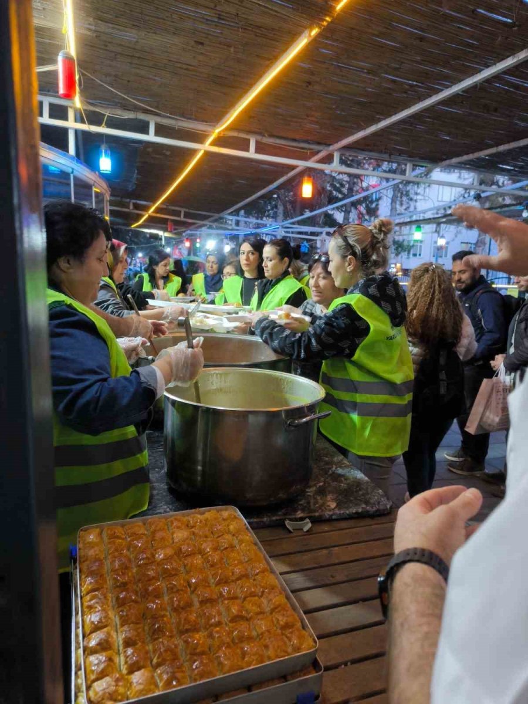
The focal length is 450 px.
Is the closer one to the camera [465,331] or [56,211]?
[56,211]

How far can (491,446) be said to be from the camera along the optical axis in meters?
5.31

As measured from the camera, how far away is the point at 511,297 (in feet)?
15.6

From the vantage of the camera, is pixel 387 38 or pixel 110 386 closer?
pixel 110 386

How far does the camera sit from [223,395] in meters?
2.00

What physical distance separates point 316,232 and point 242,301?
9538mm

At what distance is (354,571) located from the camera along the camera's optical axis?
48.5 inches

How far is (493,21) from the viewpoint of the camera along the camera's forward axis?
3.41 m

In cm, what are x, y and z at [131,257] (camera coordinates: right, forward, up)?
(-684, 2305, 490)

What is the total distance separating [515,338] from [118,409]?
10.5 ft

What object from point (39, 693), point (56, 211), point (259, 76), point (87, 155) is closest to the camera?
point (39, 693)

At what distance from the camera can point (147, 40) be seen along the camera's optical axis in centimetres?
391

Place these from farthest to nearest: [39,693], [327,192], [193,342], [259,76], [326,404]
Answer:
[327,192] → [259,76] → [326,404] → [193,342] → [39,693]

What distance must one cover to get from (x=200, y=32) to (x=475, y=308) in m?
3.56

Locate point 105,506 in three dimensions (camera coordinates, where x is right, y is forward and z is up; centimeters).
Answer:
(-50, 142, -49)

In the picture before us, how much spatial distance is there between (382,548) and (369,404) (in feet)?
3.70

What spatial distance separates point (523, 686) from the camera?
39cm

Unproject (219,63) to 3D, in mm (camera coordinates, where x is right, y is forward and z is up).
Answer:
(-426, 4281, 2771)

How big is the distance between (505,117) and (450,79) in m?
1.33

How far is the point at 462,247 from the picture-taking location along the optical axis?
14.9 metres

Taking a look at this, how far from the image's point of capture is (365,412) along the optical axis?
241cm

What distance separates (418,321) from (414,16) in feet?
7.68

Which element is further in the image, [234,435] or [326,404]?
[326,404]
